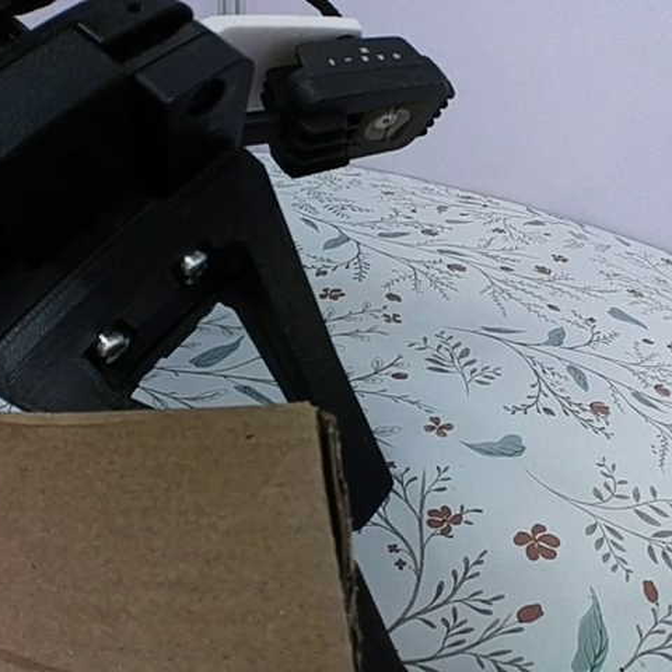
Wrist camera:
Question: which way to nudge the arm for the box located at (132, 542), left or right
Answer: Left, judging by the image.

